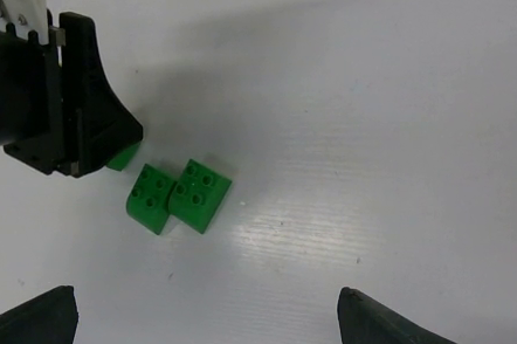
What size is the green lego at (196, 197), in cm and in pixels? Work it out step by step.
Real size ≈ 4.4 cm
Endpoints: (184, 221), (211, 169)
Size in pixels = √((211 - 184)² + (221 - 169)²) = 59 px
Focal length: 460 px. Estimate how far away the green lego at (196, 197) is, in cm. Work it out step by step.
Distance = focal length · real size / size in pixels = 460 · 4.4 / 59 = 34.3 cm
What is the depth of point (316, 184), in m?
0.323
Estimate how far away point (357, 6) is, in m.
0.319
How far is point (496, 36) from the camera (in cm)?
28.2
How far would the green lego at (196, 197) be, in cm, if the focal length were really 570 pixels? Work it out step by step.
Distance = focal length · real size / size in pixels = 570 · 4.4 / 59 = 42.5 cm
